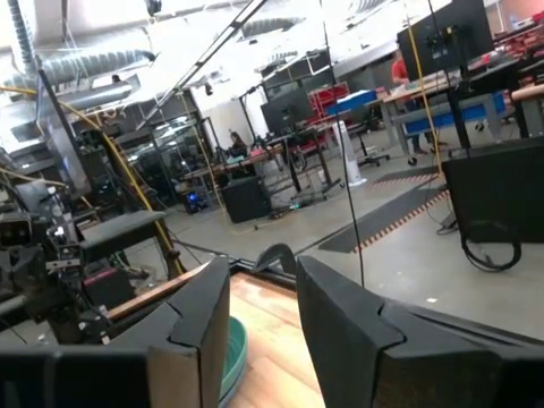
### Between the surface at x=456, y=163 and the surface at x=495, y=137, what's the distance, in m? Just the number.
1.91

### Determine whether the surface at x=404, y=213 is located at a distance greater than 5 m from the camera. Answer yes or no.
No

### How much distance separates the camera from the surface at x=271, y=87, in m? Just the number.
5.54

